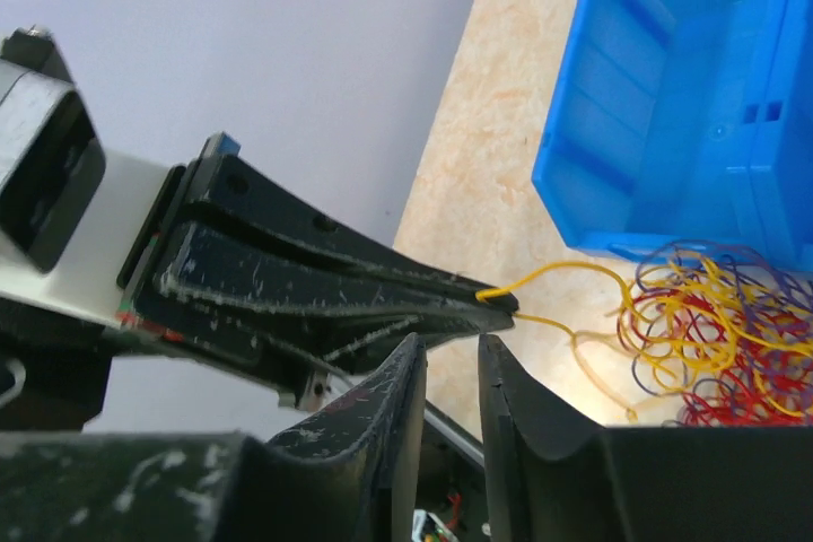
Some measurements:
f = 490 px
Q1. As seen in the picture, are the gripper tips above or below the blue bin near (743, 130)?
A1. Below

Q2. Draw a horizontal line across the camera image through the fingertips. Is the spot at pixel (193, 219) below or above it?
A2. Above

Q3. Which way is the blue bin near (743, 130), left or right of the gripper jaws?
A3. Right

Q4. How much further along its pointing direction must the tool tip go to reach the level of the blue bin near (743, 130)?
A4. 13 centimetres

